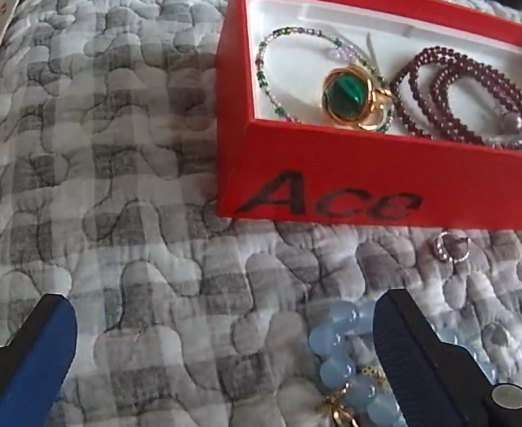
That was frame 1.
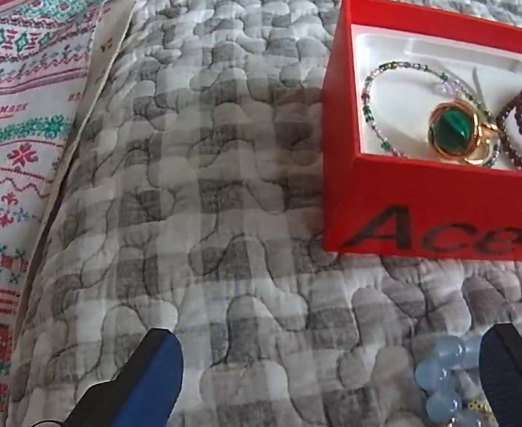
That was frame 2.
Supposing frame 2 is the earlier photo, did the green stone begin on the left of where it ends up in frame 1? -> no
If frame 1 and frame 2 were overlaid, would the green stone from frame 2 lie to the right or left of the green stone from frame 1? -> right
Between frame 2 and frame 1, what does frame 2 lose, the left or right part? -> right
